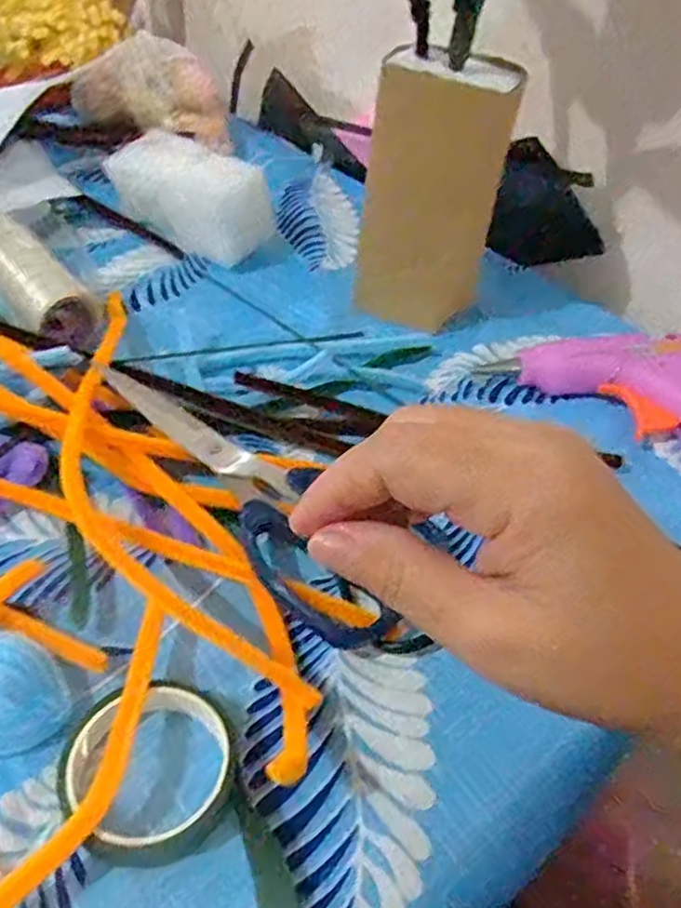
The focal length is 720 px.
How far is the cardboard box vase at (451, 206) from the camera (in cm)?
38.6
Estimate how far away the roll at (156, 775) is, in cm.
22.5
